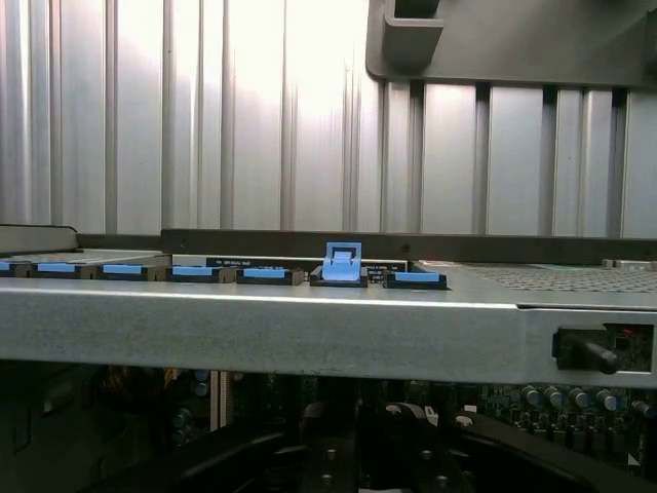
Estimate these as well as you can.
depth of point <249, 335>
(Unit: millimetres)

87 millimeters

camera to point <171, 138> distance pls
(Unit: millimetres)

254 millimeters

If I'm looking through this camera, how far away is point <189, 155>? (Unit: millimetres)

254 millimeters

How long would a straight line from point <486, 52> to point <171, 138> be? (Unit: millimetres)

198 millimeters

